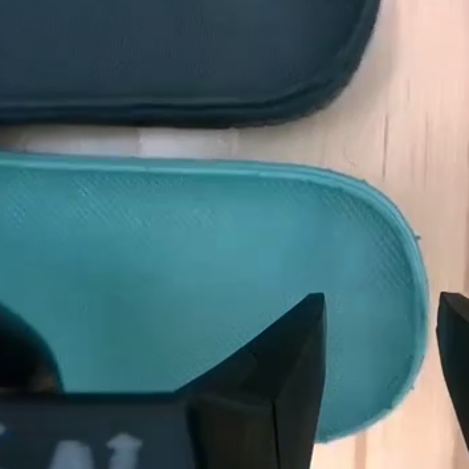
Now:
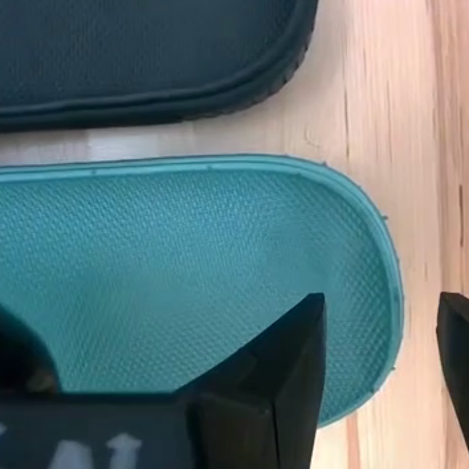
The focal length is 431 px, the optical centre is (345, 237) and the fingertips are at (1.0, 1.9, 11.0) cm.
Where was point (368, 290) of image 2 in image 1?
[394, 308]
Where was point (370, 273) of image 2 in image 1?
[398, 290]
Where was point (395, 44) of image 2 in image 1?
[438, 75]
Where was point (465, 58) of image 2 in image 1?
out of view
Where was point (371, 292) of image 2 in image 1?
[397, 309]
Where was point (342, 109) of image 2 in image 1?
[382, 132]
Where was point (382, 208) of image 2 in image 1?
[415, 229]
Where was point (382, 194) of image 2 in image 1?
[415, 216]
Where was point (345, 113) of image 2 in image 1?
[384, 136]
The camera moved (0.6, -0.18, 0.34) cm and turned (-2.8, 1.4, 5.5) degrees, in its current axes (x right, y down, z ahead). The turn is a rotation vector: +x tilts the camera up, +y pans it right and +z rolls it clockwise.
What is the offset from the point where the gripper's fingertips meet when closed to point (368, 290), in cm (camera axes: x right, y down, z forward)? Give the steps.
In image 1: (394, 308)
Lens distortion: small
Corrected for the turn = (394, 308) rotated by (2.8, -1.4, -5.5) degrees = (389, 282)
Disparity in x = 389 - 368 = 21 px
Pixels from centre = 389 - 345 = 44 px
Depth = (focal length · move right - pixels from centre · move ahead) / disparity = (431 · 0.6 - 44 · 0.34) / 21 = (258.6 - 14.96) / 21 = 243.64 / 21 = 11.6 cm
Right of the camera = (x - centre x) · depth / focal length = (368 - 345) · 11.6 / 431 = 0.6 cm
Down from the camera = (y - centre y) · depth / focal length = (290 - 237) · 11.6 / 431 = 1.4 cm
Offset = (right, down, depth) - fingertips = (0.6, 1.4, 11.6) - (1.0, 1.9, 11.0) = (-0.4, -0.5, 0.6) cm
Between the fingers? maybe
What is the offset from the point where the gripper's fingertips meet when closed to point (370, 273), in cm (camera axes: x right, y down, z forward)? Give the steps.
In image 1: (398, 290)
Lens distortion: small
Corrected for the turn = (398, 290) rotated by (2.8, -1.4, -5.5) degrees = (391, 264)
Disparity in x = 391 - 370 = 21 px
Pixels from centre = 391 - 345 = 46 px
Depth = (focal length · move right - pixels from centre · move ahead) / disparity = (431 · 0.6 - 46 · 0.34) / 21 = (258.6 - 15.64) / 21 = 242.96 / 21 = 11.6 cm
Right of the camera = (x - centre x) · depth / focal length = (370 - 345) · 11.6 / 431 = 0.7 cm
Down from the camera = (y - centre y) · depth / focal length = (273 - 237) · 11.6 / 431 = 1.0 cm
Offset = (right, down, depth) - fingertips = (0.7, 1.0, 11.6) - (1.0, 1.9, 11.0) = (-0.3, -0.9, 0.6) cm
Between the fingers? maybe
